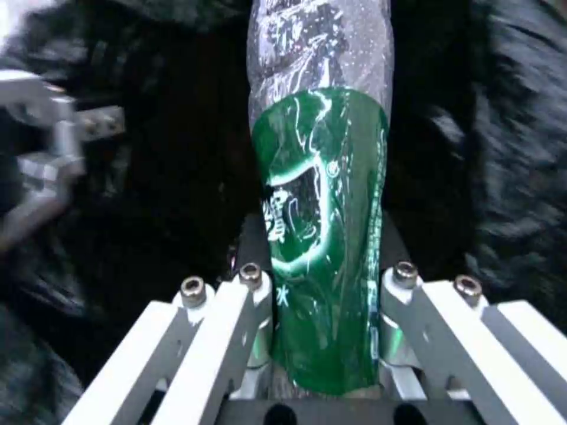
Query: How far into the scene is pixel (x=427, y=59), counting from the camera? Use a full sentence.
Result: Relative to the camera, pixel (x=427, y=59) sits at a depth of 7.3 inches.
